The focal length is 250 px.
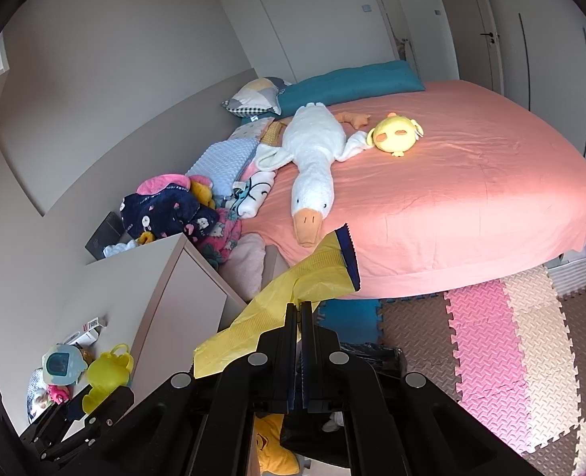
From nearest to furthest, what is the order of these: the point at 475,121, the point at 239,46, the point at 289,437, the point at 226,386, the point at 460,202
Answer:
the point at 226,386 < the point at 289,437 < the point at 460,202 < the point at 475,121 < the point at 239,46

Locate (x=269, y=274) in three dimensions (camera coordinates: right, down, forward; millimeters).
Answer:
(-70, 107, 730)

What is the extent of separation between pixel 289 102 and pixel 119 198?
1351mm

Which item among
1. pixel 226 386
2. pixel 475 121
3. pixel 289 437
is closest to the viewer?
pixel 226 386

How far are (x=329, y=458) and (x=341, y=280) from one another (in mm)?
666

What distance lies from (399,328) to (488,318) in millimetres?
384

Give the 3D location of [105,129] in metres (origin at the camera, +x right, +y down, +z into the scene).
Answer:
(-0.726, -0.428, 0.677)

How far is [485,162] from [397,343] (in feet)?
2.477

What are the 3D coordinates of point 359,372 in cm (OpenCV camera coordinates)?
(2.1, 4.3, 6.9)

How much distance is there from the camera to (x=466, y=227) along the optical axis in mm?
629

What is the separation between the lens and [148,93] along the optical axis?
89.9cm

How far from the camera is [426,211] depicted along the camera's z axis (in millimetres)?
650

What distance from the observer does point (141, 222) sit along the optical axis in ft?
2.124

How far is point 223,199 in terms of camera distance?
846 mm

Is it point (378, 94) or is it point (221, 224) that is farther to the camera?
point (378, 94)

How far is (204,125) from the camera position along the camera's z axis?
133.0 centimetres

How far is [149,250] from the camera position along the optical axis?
0.416 metres

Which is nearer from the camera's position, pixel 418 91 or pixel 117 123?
pixel 117 123

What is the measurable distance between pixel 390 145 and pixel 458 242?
44.0 centimetres

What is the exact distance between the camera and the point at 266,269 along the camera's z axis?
73.5cm

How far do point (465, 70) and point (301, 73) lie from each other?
77.72 inches

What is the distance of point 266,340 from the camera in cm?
9.2

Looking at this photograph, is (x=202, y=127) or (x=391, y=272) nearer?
(x=391, y=272)
